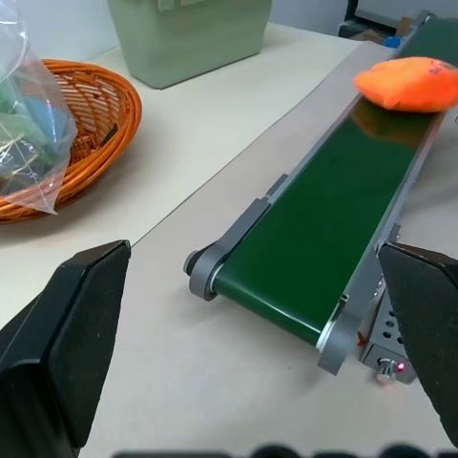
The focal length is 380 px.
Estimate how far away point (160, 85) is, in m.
0.579
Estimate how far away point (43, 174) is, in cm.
32.1
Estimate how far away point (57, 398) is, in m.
0.062
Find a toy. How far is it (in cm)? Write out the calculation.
Pixel: (411, 83)
Edge pixels: (413, 56), (413, 112)
Span in pixels = 112 - 56 = 56 px
Physical span ≈ 5.9 cm
Depth = focal length · physical span / span in pixels = 380 · 5.9 / 56 = 40.0 cm
